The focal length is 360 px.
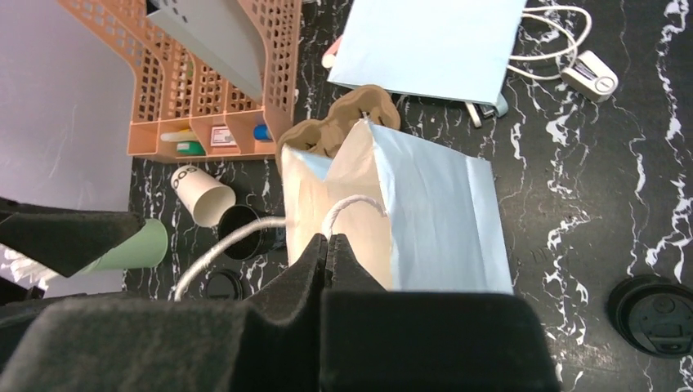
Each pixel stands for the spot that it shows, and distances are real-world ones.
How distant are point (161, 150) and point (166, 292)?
0.298 metres

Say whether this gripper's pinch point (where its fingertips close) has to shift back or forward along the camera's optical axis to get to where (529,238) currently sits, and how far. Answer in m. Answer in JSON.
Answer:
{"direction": "forward", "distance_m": 0.337}

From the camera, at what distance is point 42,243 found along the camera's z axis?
25.2cm

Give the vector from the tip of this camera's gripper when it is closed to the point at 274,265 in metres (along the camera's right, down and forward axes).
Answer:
(-0.126, 0.102, 0.501)

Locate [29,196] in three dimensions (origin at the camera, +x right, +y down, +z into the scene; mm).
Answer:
(-608, -6, 669)

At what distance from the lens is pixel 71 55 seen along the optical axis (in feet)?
2.414

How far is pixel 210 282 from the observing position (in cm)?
67.8

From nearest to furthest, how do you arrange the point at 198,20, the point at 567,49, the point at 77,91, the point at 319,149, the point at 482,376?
the point at 482,376, the point at 198,20, the point at 567,49, the point at 319,149, the point at 77,91

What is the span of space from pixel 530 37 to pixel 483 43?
7.5 cm

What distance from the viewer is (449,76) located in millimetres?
513

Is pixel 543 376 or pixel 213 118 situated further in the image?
pixel 213 118

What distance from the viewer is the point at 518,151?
1.652ft

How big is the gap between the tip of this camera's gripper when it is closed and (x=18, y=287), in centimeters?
25.9

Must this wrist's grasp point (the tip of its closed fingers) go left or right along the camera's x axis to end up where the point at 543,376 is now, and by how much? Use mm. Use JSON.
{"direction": "right", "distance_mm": 24}

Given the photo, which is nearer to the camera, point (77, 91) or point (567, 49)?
point (567, 49)

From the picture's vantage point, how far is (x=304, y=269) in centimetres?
10.2

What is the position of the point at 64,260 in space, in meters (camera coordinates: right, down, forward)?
(-0.214, 0.046, 0.265)

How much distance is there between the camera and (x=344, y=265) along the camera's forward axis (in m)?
0.106

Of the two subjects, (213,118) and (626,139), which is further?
(213,118)

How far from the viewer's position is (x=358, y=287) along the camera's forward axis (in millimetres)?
88

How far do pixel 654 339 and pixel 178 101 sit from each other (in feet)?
2.752

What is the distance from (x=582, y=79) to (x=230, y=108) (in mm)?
536

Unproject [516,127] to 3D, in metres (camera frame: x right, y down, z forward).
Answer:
(0.244, -0.103, 0.507)

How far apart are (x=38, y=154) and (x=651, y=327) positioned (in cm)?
101.4

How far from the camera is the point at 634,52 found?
1.510 feet

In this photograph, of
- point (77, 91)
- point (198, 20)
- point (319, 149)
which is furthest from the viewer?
point (77, 91)

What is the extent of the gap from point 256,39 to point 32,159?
50.3cm
